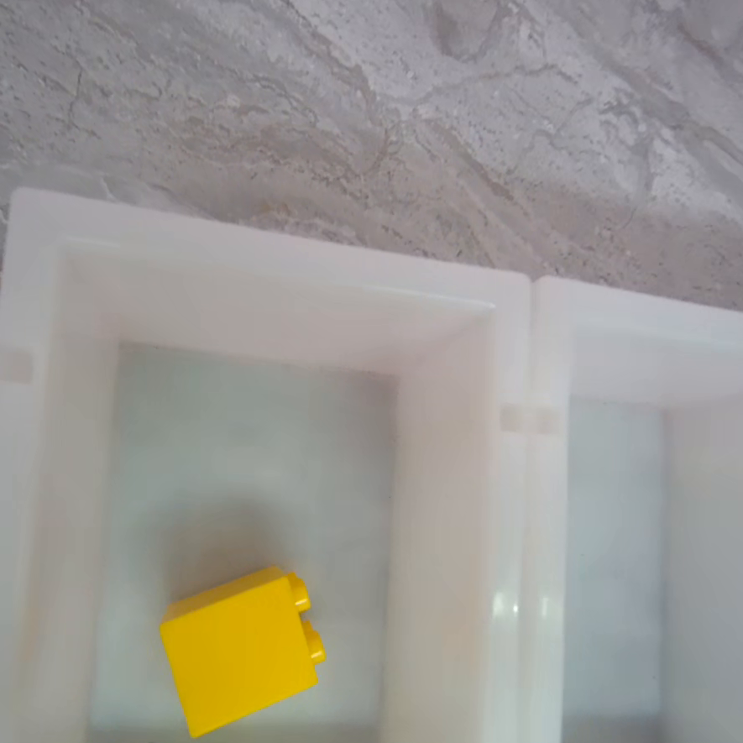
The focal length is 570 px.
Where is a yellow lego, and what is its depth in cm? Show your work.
Pixel: (241, 643)
Opposite edges: (173, 674), (309, 623)
Size in pixels = sqrt((309 - 173)^2 + (674 - 623)^2) = 145 px
Physical size ≈ 4.1 cm
Distance from the camera = focal length * physical size / size in pixels = 570 * 4.1 / 145 = 16.1 cm
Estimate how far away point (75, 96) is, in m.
0.196
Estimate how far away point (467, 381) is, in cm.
15.6
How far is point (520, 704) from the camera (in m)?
0.137
